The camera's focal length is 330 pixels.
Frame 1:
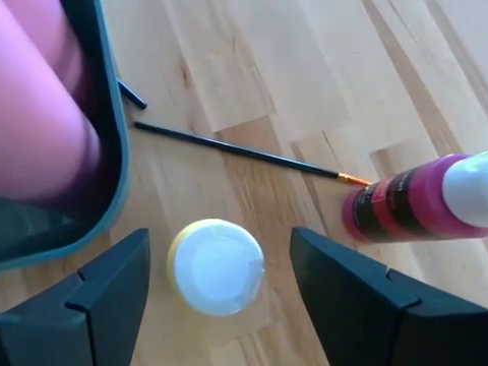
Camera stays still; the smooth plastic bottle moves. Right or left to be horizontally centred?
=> Left
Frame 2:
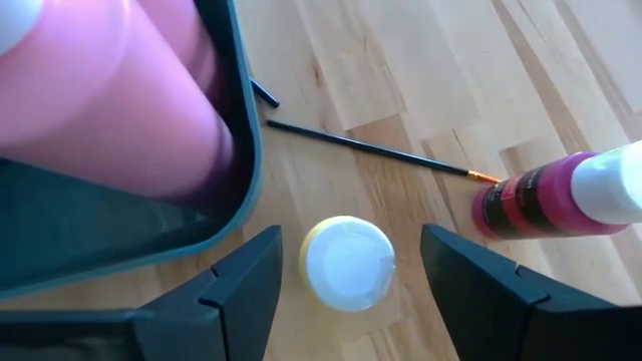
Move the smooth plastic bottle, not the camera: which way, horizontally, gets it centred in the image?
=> Left
